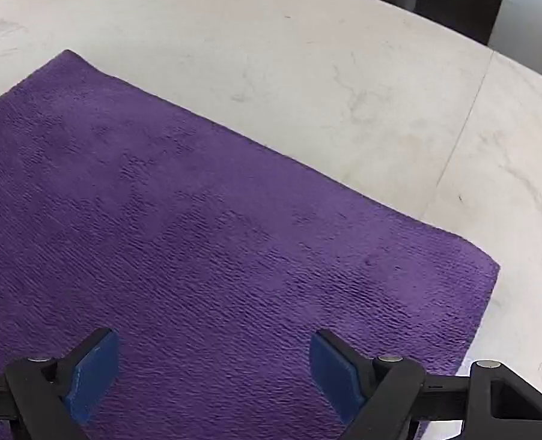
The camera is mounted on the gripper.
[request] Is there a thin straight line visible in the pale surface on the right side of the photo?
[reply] Yes, a thin line runs across the pale surface on the right.
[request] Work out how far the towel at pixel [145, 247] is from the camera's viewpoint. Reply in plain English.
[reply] Seen from the camera, the towel at pixel [145, 247] lies at a depth of 0.211 meters.
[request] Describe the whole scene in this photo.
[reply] A purple towel lies spread out on a pale, marble-like surface. Two gripper fingers with dark parts and blue pads reach in from the bottom edge, and something black and grey is partly visible in the top right corner.
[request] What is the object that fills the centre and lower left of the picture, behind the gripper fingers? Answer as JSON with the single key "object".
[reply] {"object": "purple towel"}
